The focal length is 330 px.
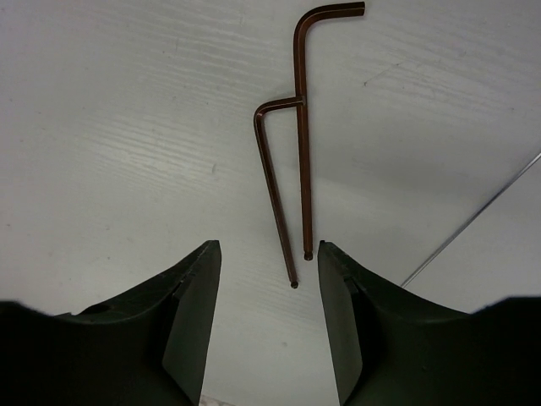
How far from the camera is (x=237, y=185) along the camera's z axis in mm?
204

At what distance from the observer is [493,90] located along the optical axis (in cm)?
16.3

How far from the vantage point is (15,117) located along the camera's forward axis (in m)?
0.20

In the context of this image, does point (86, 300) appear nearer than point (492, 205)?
No

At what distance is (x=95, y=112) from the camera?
197 millimetres

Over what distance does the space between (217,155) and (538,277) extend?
0.21m

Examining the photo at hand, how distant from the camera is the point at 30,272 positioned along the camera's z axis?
0.26 meters

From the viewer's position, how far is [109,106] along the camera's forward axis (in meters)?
0.19

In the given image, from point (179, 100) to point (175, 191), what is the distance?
0.187 ft

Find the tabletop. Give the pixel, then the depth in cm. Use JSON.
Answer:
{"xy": [128, 127], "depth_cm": 19.8}

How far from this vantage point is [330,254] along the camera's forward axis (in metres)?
0.12

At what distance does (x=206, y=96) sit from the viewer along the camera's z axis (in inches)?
7.23

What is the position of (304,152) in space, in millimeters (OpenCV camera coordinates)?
(21, -27, 185)

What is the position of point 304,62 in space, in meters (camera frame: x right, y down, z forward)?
(0.019, -0.070, 0.167)

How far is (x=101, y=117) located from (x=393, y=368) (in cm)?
20.1

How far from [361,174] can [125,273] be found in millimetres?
182

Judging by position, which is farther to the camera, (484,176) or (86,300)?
(86,300)

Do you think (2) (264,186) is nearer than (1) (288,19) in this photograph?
No

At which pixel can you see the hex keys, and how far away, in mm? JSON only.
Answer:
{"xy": [303, 152], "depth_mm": 186}
